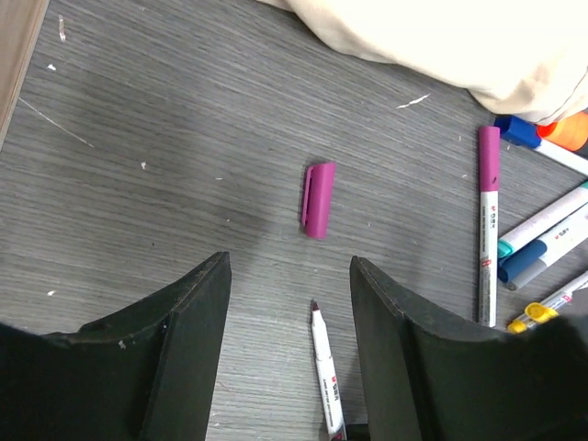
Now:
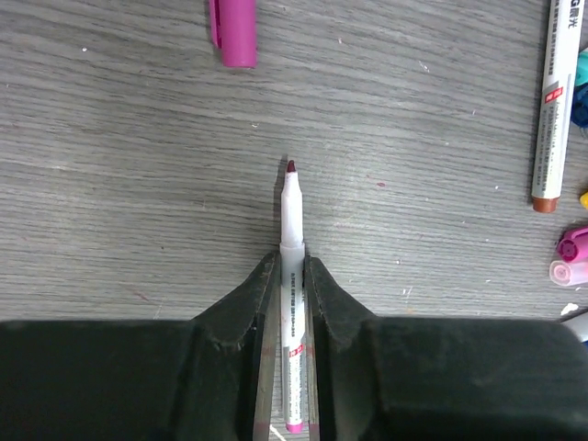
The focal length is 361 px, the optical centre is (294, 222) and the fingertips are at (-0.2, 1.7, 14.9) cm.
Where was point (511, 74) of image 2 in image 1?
[462, 248]
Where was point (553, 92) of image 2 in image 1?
[486, 261]
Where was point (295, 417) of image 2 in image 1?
out of view
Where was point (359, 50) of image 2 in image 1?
[379, 230]
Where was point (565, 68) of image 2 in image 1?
[491, 249]
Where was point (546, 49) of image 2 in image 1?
[480, 236]
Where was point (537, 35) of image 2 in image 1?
[474, 228]
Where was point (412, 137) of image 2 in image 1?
[406, 282]
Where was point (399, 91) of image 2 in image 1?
[399, 254]
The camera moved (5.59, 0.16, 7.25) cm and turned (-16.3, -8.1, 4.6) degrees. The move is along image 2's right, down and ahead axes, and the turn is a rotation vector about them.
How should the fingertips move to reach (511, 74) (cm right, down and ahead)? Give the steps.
Same point in image 1: (462, 248)
Lens distortion: small
Without the rotation = (462, 248) rotated by (16.3, 8.1, -4.6) degrees = (532, 124)
Disparity in y = 124 - 74 = 50 px
Pixels from centre = 124 - 222 = -98 px
Depth = (focal length · move down - pixels from centre · move ahead) / disparity = (361 · 0.16 - (-98) · 7.25) / 50 = (57.76 - (-710.5)) / 50 = 768.26 / 50 = 15.4 cm
Right of the camera ≈ 9.4 cm
Down from the camera ≈ -6.4 cm
From the fingertips = (right, down, depth) - fingertips = (9.4, -6.4, 15.4) - (-0.2, 1.7, 14.9) = (9.6, -8.1, 0.5) cm
Is that point where the fingertips would close? no
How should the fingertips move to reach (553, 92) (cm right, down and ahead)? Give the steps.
Same point in image 1: (486, 261)
Lens distortion: small
Without the rotation = (486, 261) rotated by (16.3, 8.1, -4.6) degrees = (560, 137)
Disparity in y = 137 - 92 = 45 px
Pixels from centre = 137 - 222 = -85 px
Depth = (focal length · move down - pixels from centre · move ahead) / disparity = (361 · 0.16 - (-85) · 7.25) / 45 = (57.76 - (-616.25)) / 45 = 674.01 / 45 = 15.0 cm
Right of the camera ≈ 10.9 cm
Down from the camera ≈ -5.5 cm
From the fingertips = (right, down, depth) - fingertips = (10.9, -5.5, 15.0) - (-0.2, 1.7, 14.9) = (11.1, -7.2, 0.1) cm
Is that point where the fingertips would close? no
